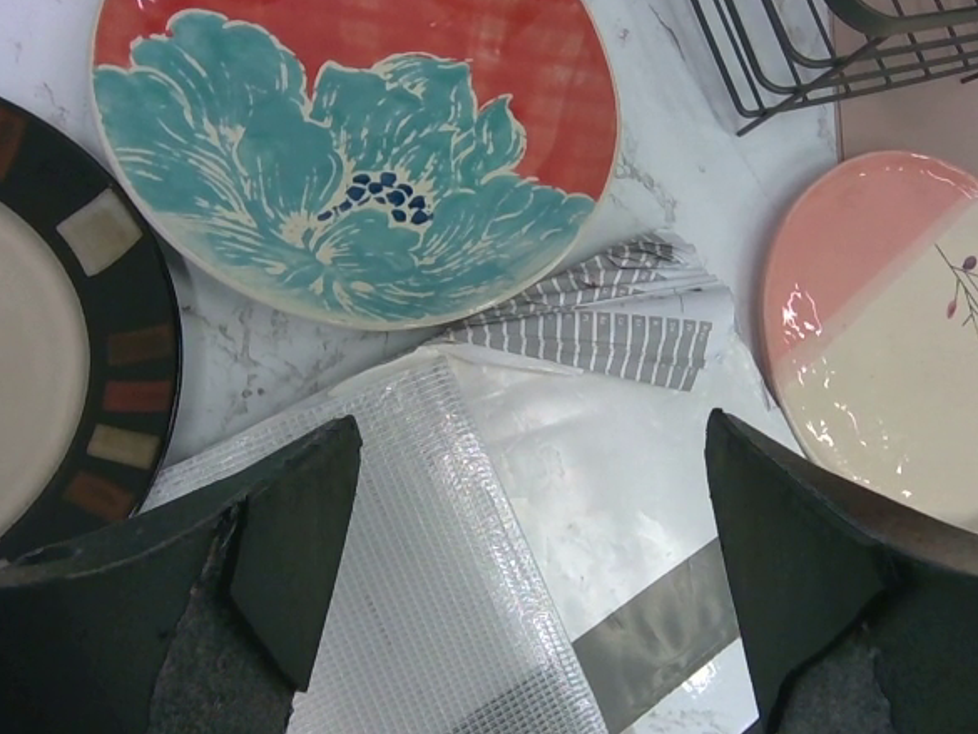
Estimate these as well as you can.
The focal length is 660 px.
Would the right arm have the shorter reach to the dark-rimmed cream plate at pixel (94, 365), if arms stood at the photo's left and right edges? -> no
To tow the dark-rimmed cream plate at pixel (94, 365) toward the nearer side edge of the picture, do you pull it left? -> yes
